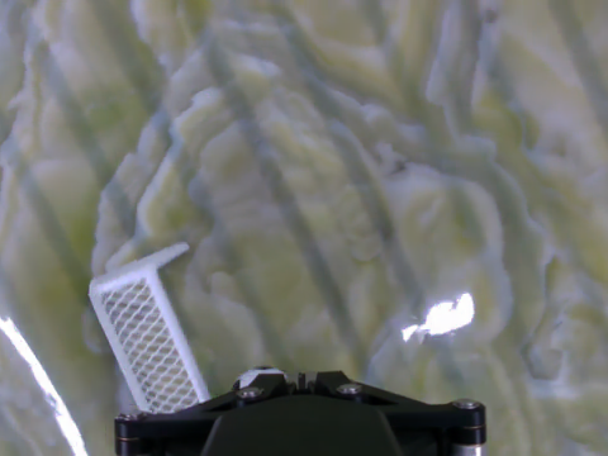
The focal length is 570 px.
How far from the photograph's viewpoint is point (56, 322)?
12.21 inches

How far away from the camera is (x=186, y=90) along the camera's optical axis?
30.4cm

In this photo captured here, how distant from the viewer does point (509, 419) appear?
0.33 meters

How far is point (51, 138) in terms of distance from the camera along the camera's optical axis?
0.996 ft

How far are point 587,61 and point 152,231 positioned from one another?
0.25 metres

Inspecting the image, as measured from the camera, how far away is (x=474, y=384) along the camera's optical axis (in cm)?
32.3

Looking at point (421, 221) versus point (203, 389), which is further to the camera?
point (421, 221)

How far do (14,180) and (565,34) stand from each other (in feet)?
0.99

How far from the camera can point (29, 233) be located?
0.31 metres

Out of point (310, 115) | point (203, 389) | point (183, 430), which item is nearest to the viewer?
point (183, 430)

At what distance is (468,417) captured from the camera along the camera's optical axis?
0.12 metres

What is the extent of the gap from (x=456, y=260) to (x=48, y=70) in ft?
0.79

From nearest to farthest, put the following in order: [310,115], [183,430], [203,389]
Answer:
[183,430] → [203,389] → [310,115]

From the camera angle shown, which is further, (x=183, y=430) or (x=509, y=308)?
(x=509, y=308)

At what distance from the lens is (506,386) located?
323 millimetres

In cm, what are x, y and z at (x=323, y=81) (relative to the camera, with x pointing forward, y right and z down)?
(30.6, 1.0, -7.8)

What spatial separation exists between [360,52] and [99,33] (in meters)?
0.14

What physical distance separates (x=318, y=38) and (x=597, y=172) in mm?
168

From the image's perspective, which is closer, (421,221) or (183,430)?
(183,430)

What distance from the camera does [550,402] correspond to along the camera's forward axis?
32.4cm

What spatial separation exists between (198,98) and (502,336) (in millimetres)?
212

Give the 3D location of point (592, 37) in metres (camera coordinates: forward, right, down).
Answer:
(0.307, 0.153, -0.101)

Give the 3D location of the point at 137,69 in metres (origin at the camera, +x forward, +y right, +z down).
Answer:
(0.302, -0.087, -0.083)
